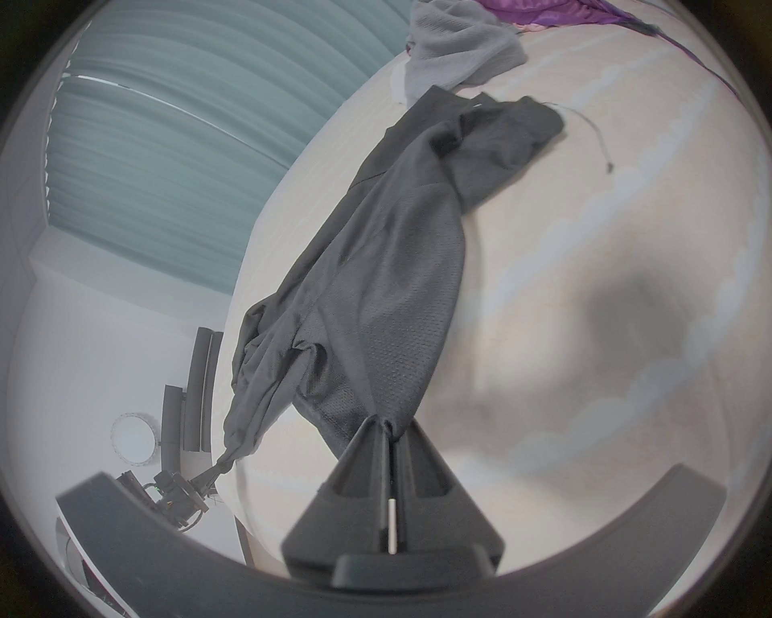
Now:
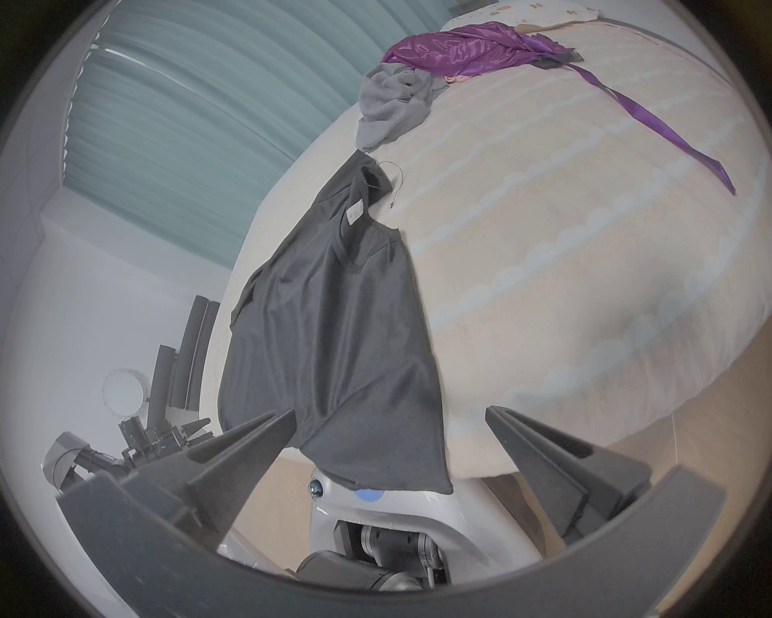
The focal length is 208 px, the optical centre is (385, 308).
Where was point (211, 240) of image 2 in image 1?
[208, 267]
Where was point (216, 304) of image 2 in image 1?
[220, 334]
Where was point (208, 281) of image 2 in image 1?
[209, 311]
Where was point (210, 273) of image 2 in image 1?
[211, 302]
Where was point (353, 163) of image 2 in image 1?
[428, 109]
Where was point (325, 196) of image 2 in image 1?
[378, 168]
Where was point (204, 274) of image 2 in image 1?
[205, 303]
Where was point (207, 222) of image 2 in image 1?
[201, 248]
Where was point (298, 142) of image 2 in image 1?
[292, 147]
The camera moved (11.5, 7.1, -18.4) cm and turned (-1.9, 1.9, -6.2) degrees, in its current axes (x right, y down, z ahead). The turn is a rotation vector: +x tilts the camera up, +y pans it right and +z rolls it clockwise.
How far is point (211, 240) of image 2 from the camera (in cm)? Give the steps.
Match in image 1: (208, 267)
Lens distortion: too large to triangulate
Depth ~ 184.0 cm
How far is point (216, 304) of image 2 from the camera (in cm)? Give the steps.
Match in image 1: (220, 334)
Lens distortion: too large to triangulate
Depth ~ 195.3 cm
